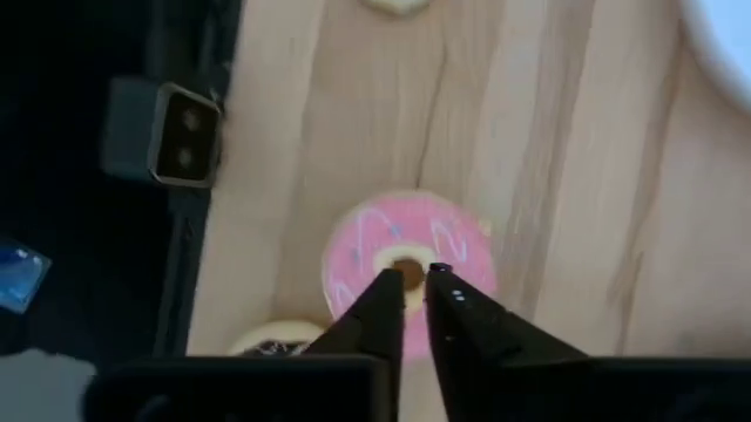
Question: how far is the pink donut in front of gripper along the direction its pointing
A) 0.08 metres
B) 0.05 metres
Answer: B

